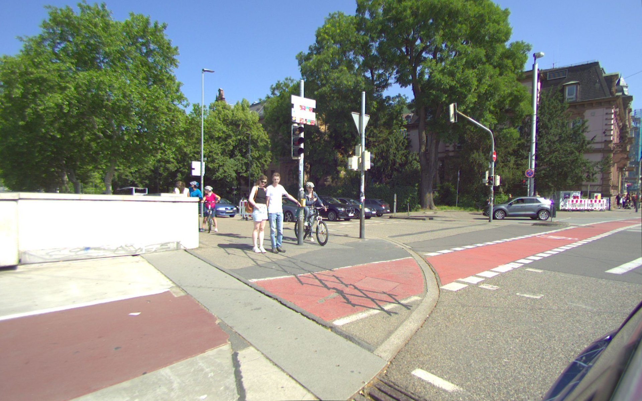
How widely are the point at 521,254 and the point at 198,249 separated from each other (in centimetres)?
795

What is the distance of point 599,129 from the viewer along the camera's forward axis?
31446 millimetres

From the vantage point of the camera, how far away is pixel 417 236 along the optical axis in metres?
12.5

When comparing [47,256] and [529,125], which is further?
[529,125]

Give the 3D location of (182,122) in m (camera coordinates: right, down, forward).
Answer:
(-11.45, -6.12, 28.36)

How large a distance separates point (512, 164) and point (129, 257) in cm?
3031

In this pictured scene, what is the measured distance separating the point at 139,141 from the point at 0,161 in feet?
44.7

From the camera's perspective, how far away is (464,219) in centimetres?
2185

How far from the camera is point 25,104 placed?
2742 centimetres

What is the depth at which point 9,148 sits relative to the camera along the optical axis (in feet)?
94.8

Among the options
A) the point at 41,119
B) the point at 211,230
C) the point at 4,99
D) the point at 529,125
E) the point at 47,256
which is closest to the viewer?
the point at 47,256

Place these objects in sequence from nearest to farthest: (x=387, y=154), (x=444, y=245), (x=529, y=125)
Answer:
(x=444, y=245), (x=529, y=125), (x=387, y=154)

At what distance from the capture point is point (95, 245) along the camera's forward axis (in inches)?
238

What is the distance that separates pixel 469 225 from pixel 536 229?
115 inches

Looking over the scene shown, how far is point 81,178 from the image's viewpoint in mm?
35641

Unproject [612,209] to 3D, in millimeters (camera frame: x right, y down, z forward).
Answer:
(25862, 1095, 29019)

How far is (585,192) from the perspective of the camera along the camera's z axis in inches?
1262

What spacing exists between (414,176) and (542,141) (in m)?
11.4

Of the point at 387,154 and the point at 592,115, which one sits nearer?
the point at 592,115

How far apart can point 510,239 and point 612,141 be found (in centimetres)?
2880

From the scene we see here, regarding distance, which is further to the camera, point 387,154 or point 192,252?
point 387,154

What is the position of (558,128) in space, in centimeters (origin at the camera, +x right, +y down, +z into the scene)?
(2144, -580, 2949)

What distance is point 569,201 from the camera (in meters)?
28.0
